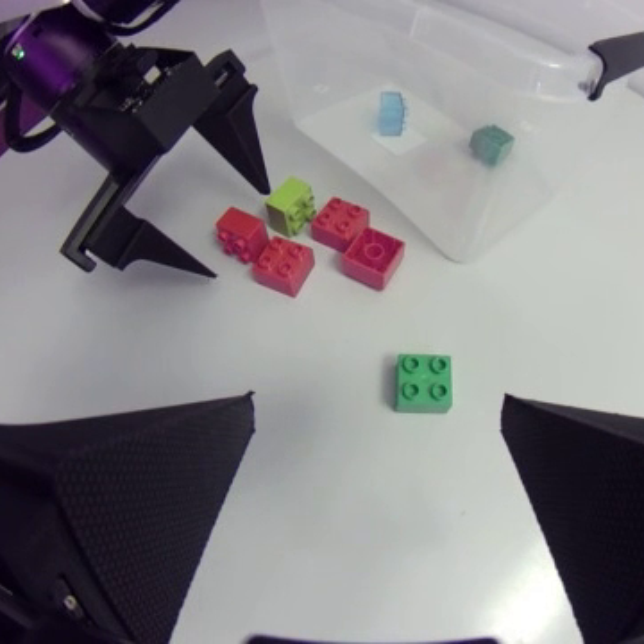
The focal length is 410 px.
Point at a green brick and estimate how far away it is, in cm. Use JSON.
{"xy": [424, 387], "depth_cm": 23.0}
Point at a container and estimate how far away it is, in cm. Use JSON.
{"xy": [489, 63], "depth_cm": 13.8}
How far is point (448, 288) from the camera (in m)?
0.28
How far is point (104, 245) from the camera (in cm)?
18.1
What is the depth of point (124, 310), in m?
0.27
